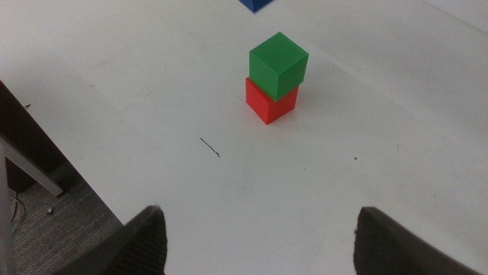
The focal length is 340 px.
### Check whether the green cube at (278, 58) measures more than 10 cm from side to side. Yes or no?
no

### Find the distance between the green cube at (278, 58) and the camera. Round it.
40 cm

